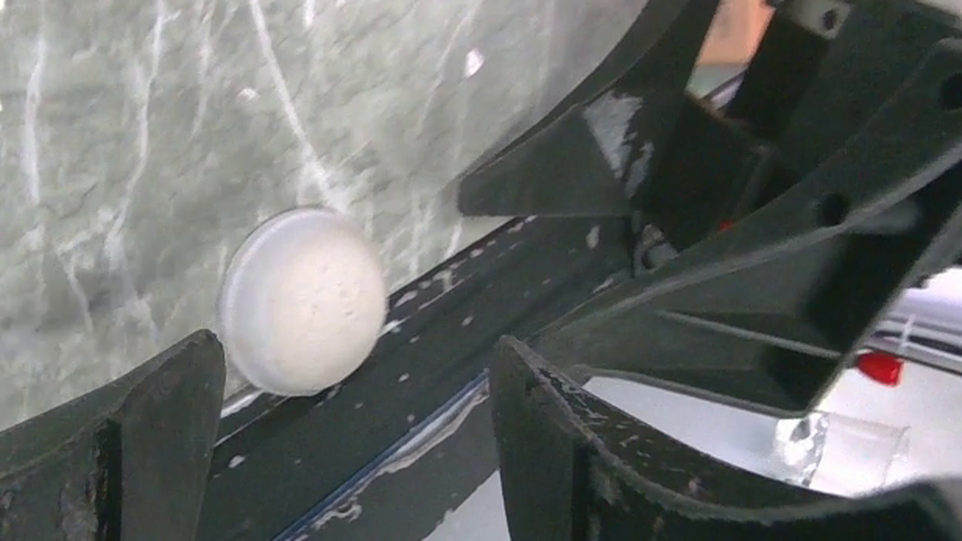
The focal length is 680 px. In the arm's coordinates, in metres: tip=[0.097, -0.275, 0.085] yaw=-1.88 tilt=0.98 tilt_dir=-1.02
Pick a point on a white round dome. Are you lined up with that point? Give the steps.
White round dome: pixel (303, 298)
Spot straight below the gripper: (187, 283)
Error right in the picture ~ 0.033 m
Error up in the picture ~ -0.007 m
Picture right, in the arm's axes = (cos(yaw), sin(yaw)) = (cos(-1.88), sin(-1.88)) = (-0.304, -0.953)
Picture up, in the arm's axes = (-sin(yaw), cos(yaw)) = (0.953, -0.304)
Move = error right * picture right + error up * picture up = 0.033 * (-0.304, -0.953) + (-0.007) * (0.953, -0.304) = (-0.017, -0.029) m
Goal = tip + move = (0.097, -0.275) + (-0.017, -0.029) = (0.080, -0.304) m
Length of the move = sqrt((-0.017)**2 + (-0.029)**2) = 0.034 m
Lined up (within 0.02 m)? 0.034 >= 0.02, so no
